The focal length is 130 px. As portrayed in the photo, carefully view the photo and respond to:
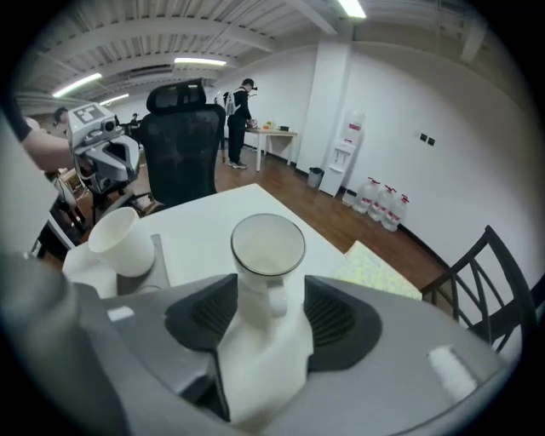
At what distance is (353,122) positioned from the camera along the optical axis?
4.374ft

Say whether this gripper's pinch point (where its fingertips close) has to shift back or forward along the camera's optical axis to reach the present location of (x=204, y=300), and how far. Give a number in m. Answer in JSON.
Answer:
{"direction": "back", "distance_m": 0.048}

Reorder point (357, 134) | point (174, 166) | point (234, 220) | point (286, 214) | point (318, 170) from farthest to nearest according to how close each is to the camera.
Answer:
1. point (318, 170)
2. point (357, 134)
3. point (174, 166)
4. point (286, 214)
5. point (234, 220)

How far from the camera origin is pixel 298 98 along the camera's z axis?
2.08 metres

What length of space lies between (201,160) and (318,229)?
53.36 inches

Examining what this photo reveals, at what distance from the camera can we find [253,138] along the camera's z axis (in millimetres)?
3525

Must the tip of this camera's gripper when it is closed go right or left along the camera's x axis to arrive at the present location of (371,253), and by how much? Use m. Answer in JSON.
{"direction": "right", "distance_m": 0.149}

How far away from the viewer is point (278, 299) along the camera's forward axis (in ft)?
0.33

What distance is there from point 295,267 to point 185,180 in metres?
0.75

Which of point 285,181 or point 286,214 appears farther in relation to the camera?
point 285,181

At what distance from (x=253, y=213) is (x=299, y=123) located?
284.3cm

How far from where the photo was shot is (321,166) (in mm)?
2211

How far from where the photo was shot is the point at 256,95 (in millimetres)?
2733

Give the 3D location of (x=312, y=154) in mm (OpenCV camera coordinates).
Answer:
(789, -1119, 2253)

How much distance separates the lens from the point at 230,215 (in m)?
0.29

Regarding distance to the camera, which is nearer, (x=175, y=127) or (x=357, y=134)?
(x=175, y=127)

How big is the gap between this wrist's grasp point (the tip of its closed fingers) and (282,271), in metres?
0.02

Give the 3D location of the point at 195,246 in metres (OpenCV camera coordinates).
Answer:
(-0.141, 0.063, 0.218)

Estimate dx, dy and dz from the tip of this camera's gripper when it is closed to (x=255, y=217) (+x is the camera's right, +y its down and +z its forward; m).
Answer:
(-0.012, -0.048, 0.047)

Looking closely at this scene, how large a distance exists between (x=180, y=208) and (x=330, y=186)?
2119 millimetres

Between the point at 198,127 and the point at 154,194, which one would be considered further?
the point at 154,194

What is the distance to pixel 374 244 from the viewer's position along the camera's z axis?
1340mm

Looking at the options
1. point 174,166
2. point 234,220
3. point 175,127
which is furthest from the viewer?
point 174,166

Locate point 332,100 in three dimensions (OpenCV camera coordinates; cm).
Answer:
(100.9, -184.8, 156.1)

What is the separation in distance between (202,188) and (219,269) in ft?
1.98

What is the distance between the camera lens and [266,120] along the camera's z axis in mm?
2865

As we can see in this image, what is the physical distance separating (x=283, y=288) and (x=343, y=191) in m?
2.49
